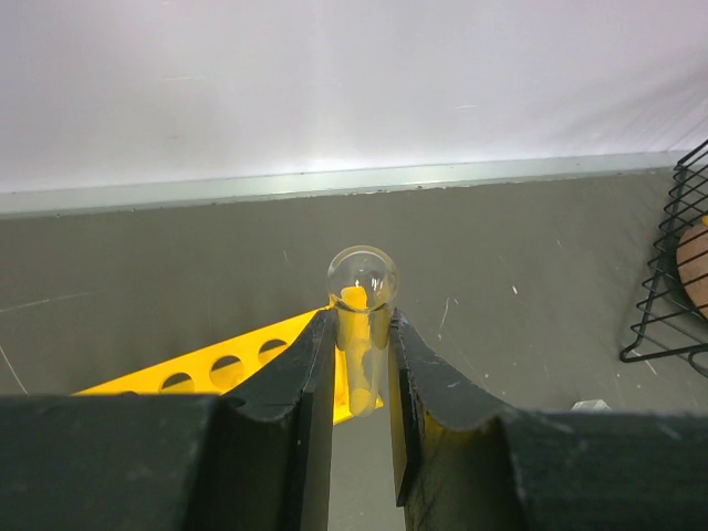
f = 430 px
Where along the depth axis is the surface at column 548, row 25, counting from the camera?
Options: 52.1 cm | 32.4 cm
32.4 cm
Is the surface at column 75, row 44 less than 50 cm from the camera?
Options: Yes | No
Yes
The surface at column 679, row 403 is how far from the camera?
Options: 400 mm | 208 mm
400 mm
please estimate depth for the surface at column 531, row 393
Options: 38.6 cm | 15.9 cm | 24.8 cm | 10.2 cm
38.6 cm
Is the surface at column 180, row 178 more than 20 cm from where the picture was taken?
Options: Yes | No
Yes
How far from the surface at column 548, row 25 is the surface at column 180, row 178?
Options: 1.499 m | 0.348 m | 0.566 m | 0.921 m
0.348 m
